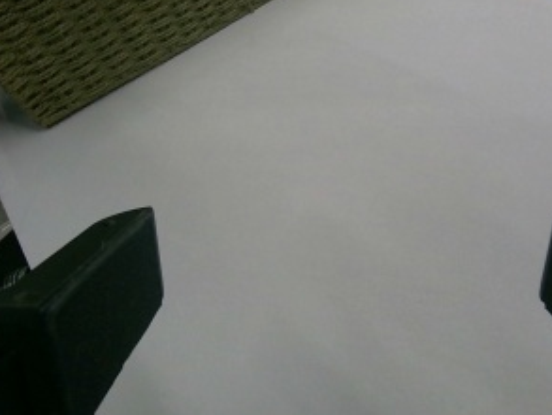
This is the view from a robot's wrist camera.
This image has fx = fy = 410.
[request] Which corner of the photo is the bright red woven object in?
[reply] The woven object is olive-brown, not bright red, and it's in the top left corner.
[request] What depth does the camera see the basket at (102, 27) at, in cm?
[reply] 36.8 cm
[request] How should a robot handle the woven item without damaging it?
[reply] Grip its edge gently, without crushing the weave.
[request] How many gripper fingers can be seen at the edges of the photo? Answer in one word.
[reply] Two
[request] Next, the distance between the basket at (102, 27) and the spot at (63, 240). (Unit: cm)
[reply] 19.0 cm
